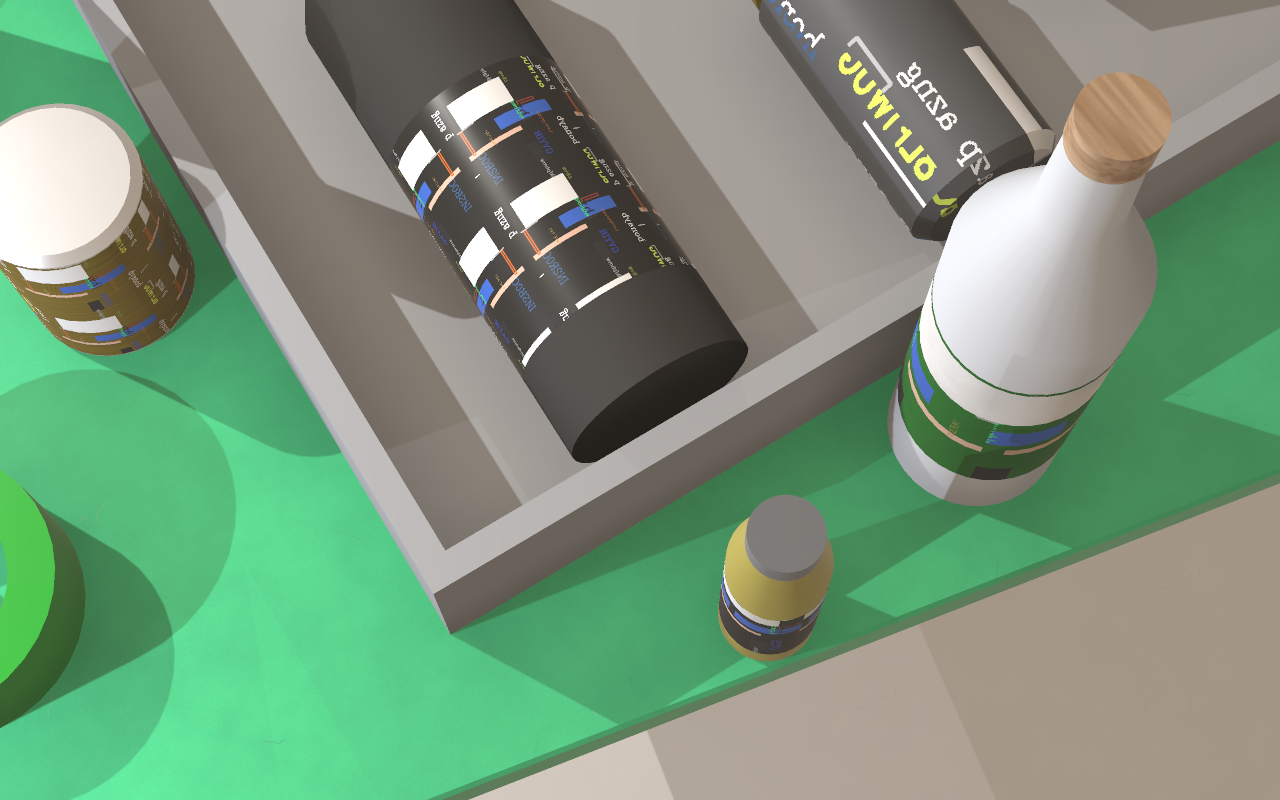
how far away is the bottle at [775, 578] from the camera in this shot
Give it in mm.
757 mm
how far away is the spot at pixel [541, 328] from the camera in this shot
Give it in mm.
835 mm
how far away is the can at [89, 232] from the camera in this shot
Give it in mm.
816 mm
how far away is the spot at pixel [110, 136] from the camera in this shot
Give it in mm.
829 mm
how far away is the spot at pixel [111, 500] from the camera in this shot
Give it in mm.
894 mm
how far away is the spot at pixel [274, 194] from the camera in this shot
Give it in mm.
938 mm
